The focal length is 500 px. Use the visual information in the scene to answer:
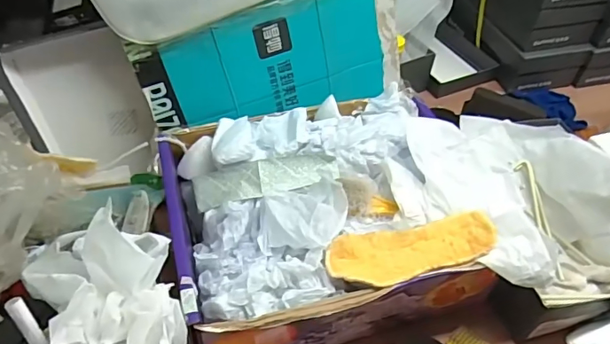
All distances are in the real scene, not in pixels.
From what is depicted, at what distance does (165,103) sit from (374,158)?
29.1 centimetres

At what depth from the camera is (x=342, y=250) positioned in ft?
1.85

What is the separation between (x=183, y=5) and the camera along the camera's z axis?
0.59 m

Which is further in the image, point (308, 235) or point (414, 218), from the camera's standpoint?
point (414, 218)

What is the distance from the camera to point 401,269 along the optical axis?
558 mm

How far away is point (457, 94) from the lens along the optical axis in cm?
101.3

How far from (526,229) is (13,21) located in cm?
248.9

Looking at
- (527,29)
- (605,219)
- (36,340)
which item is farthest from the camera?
(527,29)

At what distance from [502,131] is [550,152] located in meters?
0.08

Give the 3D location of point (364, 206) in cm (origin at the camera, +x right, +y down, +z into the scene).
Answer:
(7.5, 4.3, 62.7)

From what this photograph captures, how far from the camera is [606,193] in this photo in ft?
2.21

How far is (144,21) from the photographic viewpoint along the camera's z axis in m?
0.59

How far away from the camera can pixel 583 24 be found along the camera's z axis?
96.6cm

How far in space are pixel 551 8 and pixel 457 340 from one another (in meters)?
0.63

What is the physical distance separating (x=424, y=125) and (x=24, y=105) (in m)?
0.52

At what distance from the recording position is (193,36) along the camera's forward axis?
2.072 ft

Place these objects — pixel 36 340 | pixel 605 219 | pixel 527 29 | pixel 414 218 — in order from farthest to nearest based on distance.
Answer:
pixel 527 29
pixel 605 219
pixel 414 218
pixel 36 340

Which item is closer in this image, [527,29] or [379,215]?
[379,215]

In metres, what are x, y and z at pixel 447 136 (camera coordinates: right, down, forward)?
(0.185, -0.045, 0.645)

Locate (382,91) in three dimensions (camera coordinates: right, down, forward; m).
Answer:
(0.119, -0.123, 0.765)

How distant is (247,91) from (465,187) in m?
0.32

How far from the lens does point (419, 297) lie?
607 mm
